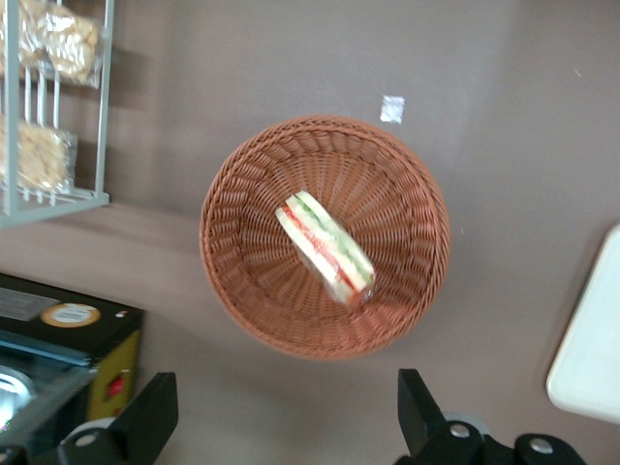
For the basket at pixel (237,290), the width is 291 millimeters.
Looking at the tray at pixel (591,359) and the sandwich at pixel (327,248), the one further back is the tray.
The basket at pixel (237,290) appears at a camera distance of 484 millimeters.
